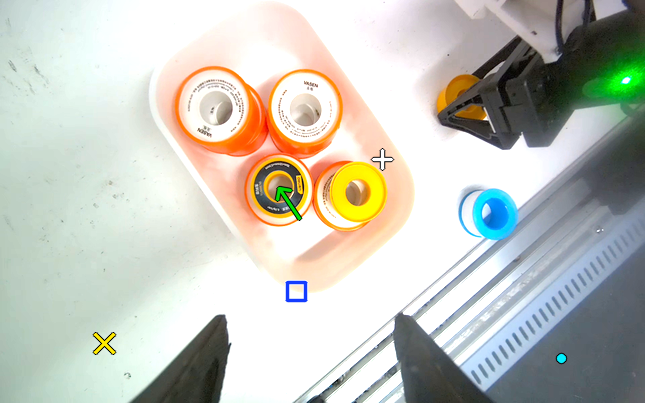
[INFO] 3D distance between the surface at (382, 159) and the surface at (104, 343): 34.6 cm
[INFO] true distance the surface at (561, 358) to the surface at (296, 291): 34.3 cm
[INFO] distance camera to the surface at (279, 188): 22.9 cm
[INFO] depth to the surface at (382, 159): 23.2 cm
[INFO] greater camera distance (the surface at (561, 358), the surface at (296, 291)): the surface at (561, 358)
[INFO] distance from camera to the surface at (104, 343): 24.0 cm
